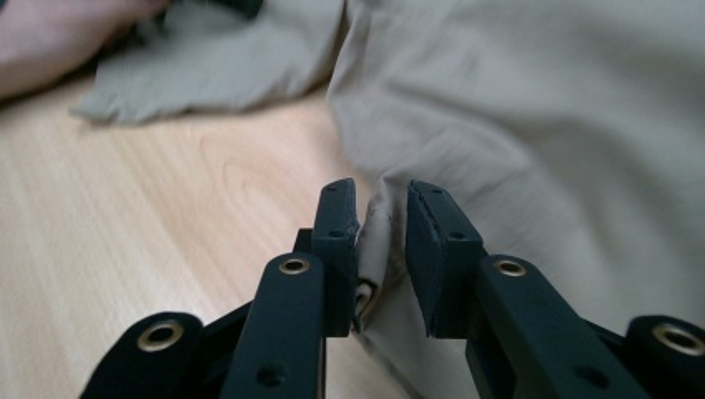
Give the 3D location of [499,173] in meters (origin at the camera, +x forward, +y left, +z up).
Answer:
(0.178, -0.073, 0.012)

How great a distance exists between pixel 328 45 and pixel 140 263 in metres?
0.173

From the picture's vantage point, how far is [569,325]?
56 millimetres

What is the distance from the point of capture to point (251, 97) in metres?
0.239

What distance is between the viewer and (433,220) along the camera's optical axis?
0.087 meters

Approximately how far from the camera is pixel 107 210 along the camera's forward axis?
0.671 ft

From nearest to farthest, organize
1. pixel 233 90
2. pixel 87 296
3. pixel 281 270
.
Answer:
pixel 281 270 < pixel 87 296 < pixel 233 90

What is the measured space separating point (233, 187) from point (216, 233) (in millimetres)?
30

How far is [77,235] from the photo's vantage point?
0.647 feet

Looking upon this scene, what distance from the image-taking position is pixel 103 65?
281 mm

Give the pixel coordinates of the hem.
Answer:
(376,241)

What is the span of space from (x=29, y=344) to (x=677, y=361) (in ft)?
0.750

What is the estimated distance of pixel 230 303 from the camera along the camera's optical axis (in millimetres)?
164

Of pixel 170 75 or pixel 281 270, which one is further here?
pixel 170 75

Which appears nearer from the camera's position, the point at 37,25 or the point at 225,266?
the point at 225,266

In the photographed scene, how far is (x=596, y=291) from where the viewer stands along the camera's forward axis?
0.493 feet

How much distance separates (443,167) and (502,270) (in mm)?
116

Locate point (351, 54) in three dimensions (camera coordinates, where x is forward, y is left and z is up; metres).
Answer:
(0.219, 0.000, 0.088)
